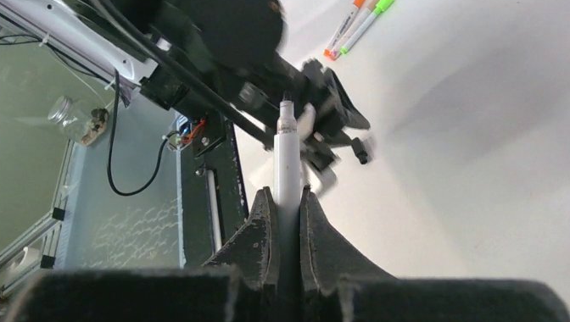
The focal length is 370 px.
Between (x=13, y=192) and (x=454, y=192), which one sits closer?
(x=454, y=192)

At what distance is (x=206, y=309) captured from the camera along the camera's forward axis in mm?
32

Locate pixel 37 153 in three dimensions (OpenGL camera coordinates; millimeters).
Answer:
(-1497, 44, -2241)

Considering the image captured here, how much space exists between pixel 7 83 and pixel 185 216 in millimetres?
2369

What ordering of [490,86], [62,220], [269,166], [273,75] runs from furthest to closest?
[62,220] > [269,166] > [490,86] > [273,75]

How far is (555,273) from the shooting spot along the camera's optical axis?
273 mm

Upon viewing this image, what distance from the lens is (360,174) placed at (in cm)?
42.2

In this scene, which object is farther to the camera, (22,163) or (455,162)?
(22,163)

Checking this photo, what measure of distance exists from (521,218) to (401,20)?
12.08 inches

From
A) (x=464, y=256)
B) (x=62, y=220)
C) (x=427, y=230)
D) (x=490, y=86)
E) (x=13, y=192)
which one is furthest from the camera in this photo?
(x=13, y=192)

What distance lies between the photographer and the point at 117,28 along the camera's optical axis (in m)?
0.237

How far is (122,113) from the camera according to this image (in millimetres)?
928

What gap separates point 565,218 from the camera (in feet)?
0.933

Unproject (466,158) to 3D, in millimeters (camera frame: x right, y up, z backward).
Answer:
(179, 2, -354)

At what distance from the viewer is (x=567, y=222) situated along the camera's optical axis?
0.283m

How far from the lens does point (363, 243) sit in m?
0.382

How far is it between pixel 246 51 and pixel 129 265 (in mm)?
520

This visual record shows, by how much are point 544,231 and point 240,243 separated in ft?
0.983

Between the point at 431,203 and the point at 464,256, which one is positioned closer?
the point at 464,256

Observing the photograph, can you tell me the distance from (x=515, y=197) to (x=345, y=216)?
0.549 feet

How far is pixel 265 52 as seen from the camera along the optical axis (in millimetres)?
219

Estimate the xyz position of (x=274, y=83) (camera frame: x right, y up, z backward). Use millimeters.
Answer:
(-8, 62, -291)

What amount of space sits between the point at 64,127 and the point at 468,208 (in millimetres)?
930
